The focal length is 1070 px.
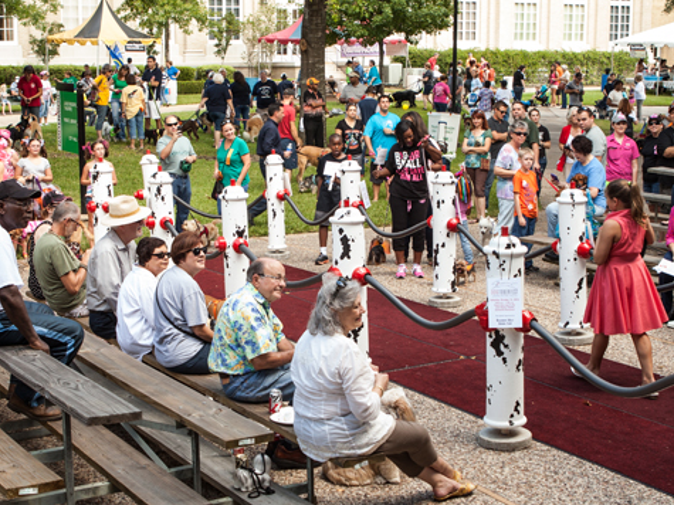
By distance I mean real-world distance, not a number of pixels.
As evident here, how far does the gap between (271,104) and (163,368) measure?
17106 millimetres

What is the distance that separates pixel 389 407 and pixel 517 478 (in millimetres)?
884

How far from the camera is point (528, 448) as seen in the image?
705cm

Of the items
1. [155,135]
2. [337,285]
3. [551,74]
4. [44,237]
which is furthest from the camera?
[551,74]

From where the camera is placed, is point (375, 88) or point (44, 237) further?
point (375, 88)

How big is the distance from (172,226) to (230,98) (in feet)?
41.2

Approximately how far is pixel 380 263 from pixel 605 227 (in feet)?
18.2

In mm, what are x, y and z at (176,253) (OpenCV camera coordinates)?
(-1045, 3, 6948)

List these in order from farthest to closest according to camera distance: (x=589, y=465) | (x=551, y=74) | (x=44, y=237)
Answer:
(x=551, y=74) > (x=44, y=237) > (x=589, y=465)

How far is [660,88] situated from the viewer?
4618 centimetres

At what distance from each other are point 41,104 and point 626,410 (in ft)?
81.9

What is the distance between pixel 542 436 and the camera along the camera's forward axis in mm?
7286

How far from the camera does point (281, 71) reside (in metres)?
55.7

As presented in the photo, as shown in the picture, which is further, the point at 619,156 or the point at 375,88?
the point at 375,88

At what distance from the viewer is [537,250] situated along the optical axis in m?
11.5

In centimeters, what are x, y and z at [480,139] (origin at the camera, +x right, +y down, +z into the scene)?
(199, -157, 1486)

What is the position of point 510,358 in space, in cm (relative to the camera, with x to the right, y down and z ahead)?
(113, 69, 701)

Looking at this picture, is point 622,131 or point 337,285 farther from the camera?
point 622,131

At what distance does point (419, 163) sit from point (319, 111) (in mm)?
8061

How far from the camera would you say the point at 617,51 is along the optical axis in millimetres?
63528

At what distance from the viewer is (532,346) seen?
379 inches

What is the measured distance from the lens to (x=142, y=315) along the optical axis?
7.27m

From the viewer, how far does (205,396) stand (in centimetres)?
652
